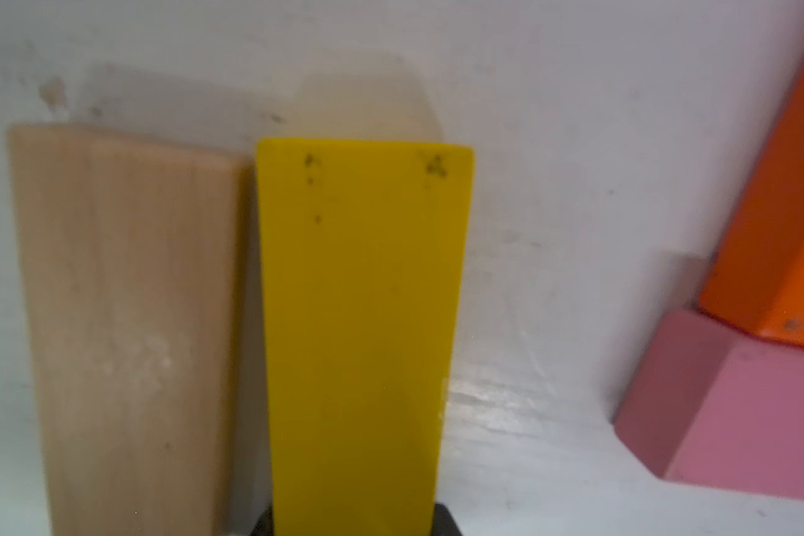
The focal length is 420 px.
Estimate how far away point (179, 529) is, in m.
0.074
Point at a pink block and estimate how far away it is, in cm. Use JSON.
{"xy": [743, 413], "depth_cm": 6.9}
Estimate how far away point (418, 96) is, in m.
0.061
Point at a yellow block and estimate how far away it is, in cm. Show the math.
Location: (368, 437)
Opposite edges: (268, 383), (447, 383)
Size in pixels = 447 - 268 = 179 px
Actual size ≈ 2.9 cm
Depth = focal length · actual size / size in pixels = 420 · 2.9 / 179 = 6.8 cm
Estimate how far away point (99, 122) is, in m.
0.061
